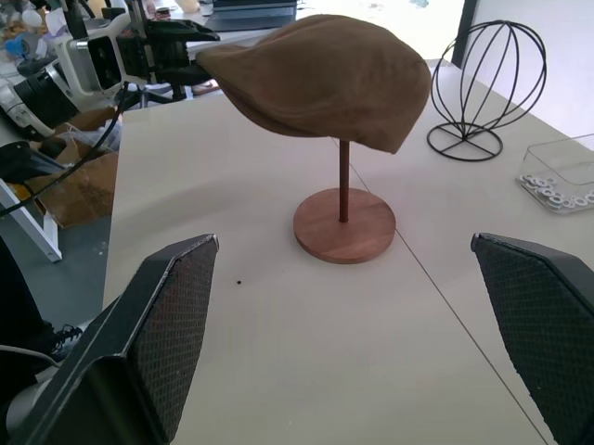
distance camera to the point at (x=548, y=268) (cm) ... 7.2
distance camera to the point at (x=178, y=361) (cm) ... 7.3
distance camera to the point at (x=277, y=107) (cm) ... 34.1
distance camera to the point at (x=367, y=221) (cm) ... 50.6
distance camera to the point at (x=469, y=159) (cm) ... 60.9
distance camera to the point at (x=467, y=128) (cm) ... 69.0
